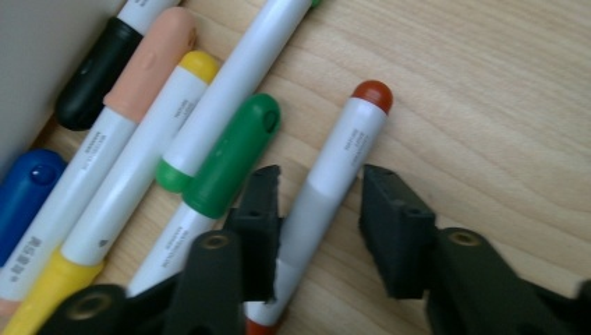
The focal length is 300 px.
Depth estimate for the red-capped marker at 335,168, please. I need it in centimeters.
10 cm
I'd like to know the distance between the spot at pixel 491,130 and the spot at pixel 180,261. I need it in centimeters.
12 cm
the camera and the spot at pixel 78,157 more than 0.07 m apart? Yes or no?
yes
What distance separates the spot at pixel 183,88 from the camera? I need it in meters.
0.11 m
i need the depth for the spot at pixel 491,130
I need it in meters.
0.11 m
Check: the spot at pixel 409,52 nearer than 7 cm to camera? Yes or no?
no
